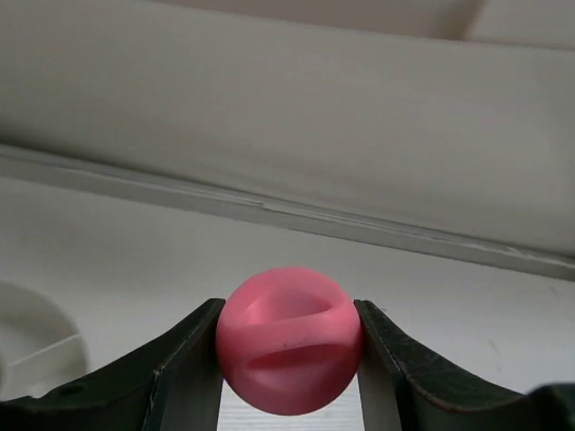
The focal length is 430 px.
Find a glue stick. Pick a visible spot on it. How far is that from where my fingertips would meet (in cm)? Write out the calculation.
Where the fingertips would meet: pixel (290, 308), depth ≈ 14.9 cm
Glue stick: pixel (287, 342), depth ≈ 11.1 cm
Ahead = object depth - fingertip depth = 11.1 - 14.9 = -3.8 cm
Right of the fingertips ≈ 0.1 cm
Down from the fingertips ≈ 0.5 cm
Total distance = √(ahead² + right² + down²) = √((-3.8)² + 0.1² + 0.5²) = 3.8 cm
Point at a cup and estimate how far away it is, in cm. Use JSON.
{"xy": [10, 332], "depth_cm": 27.8}
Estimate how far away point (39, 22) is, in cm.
32.2
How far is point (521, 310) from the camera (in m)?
0.607
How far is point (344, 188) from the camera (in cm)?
51.2
